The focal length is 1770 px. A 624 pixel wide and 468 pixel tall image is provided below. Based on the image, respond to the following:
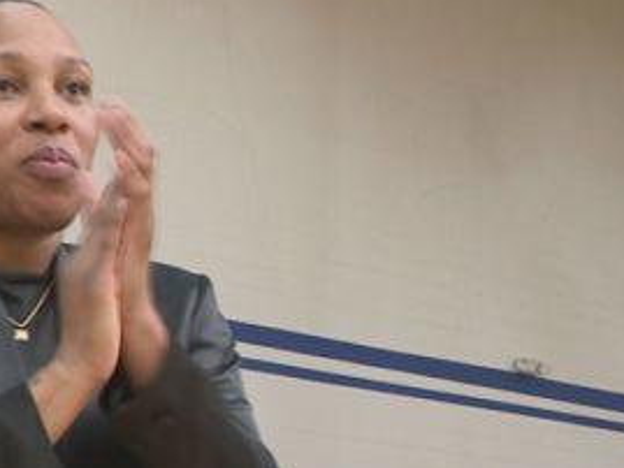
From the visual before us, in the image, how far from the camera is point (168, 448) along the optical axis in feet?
4.31

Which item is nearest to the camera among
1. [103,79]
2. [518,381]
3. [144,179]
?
[144,179]

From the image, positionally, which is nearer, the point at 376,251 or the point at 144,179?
the point at 144,179

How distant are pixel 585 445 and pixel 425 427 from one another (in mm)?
2021

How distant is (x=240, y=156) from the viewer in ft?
44.6

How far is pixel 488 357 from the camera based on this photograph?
15077mm

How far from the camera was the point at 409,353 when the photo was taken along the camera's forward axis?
47.3ft

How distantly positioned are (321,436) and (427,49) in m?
3.67

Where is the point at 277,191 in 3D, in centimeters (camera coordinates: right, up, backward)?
(-27, 33, -1380)

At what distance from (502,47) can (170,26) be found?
374 cm

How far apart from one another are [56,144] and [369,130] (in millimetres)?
13278

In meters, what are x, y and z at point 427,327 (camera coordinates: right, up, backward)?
(0.94, -0.77, -14.65)

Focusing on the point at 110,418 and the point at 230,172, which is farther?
the point at 230,172

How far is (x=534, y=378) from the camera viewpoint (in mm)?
15423

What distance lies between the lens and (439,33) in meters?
15.4

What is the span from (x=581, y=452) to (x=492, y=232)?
2.10 meters

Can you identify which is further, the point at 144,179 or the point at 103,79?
the point at 103,79

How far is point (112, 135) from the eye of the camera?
131cm

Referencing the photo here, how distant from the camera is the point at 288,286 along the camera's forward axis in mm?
13691

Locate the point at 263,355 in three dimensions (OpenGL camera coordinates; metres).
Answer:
(-0.36, -0.91, -13.31)

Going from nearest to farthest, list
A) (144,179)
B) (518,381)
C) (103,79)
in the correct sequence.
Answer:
(144,179), (103,79), (518,381)

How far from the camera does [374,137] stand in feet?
48.2

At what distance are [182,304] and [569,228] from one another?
48.6ft
